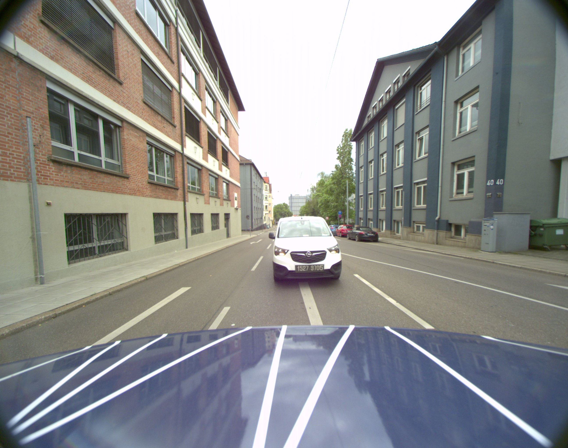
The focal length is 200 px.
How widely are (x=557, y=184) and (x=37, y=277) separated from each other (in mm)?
20590

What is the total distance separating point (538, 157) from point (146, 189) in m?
19.0

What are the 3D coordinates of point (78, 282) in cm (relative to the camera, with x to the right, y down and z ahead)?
(-614, 166, 593)

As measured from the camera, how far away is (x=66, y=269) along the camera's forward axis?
234 inches

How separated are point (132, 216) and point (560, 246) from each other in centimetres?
1871

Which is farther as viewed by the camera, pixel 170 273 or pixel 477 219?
pixel 477 219

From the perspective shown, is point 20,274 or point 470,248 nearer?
point 20,274

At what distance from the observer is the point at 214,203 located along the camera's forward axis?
1819 cm

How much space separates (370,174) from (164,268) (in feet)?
79.8

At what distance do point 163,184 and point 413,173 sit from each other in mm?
18038

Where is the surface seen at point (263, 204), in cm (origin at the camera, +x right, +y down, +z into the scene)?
(-624, -601, 5617)

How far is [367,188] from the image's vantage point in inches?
993

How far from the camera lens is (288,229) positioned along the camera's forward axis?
694 centimetres

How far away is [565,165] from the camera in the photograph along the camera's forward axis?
9.37 meters

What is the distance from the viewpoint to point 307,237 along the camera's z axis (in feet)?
22.2

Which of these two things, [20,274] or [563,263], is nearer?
[20,274]

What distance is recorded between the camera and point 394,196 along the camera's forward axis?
62.8 feet

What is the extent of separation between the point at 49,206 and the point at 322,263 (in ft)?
24.6

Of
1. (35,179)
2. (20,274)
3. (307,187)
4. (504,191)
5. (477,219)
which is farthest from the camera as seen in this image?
(307,187)

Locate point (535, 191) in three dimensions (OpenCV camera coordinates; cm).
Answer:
(1244, -173, 991)

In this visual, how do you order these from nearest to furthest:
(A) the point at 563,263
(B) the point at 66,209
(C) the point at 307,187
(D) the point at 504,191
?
(B) the point at 66,209, (A) the point at 563,263, (D) the point at 504,191, (C) the point at 307,187

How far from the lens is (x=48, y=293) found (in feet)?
16.3

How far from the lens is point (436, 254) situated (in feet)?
35.8
